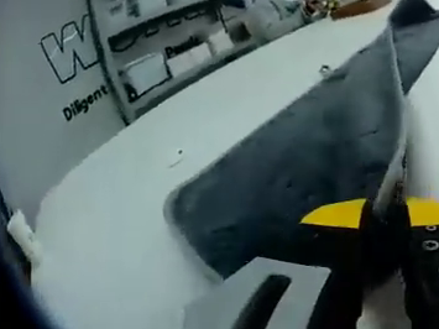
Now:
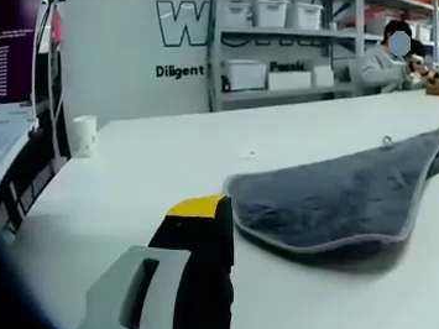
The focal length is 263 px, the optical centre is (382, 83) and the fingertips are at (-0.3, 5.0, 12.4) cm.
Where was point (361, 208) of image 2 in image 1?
[357, 151]
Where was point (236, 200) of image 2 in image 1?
[191, 229]
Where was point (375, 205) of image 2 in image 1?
[371, 139]
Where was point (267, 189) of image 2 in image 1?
[220, 195]
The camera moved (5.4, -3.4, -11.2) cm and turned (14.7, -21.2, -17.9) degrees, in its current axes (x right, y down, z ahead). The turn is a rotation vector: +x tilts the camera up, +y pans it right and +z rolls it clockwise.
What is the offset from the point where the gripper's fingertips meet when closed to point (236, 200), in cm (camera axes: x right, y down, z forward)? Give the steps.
Same point in image 1: (191, 229)
Lens distortion: too large to triangulate
Depth ≈ 27.3 cm
Right of the camera ≈ -18.5 cm
Down from the camera ≈ 15.0 cm
From the fingertips = (right, down, depth) - fingertips = (-18.5, 15.0, 27.3) - (-0.3, 5.0, 12.4) = (-18.2, 10.0, 14.9) cm
Is that point where the fingertips would close? no
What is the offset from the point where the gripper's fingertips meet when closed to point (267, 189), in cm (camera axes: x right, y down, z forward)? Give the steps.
Same point in image 1: (220, 195)
Lens distortion: too large to triangulate
Depth ≈ 31.6 cm
Right of the camera ≈ -15.8 cm
Down from the camera ≈ 14.7 cm
From the fingertips = (right, down, depth) - fingertips = (-15.8, 14.7, 31.6) - (-0.3, 5.0, 12.4) = (-15.5, 9.7, 19.2) cm
Is that point where the fingertips would close? no
